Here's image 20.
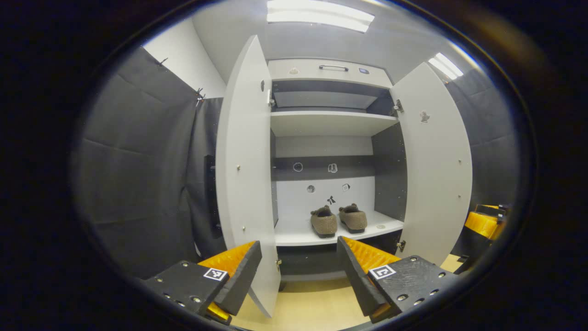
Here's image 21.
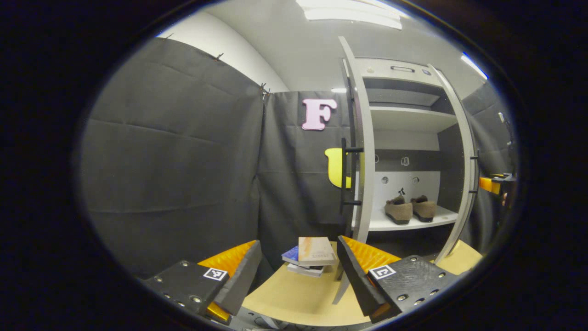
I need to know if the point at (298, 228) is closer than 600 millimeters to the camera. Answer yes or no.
No
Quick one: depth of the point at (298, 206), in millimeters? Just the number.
1112
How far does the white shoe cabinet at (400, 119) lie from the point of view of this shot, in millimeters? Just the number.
461
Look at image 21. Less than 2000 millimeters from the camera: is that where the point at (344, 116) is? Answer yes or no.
Yes
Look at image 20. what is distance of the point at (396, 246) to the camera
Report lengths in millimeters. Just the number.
417
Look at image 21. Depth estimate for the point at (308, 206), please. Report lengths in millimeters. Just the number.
1094
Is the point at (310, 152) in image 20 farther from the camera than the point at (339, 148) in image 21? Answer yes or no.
No
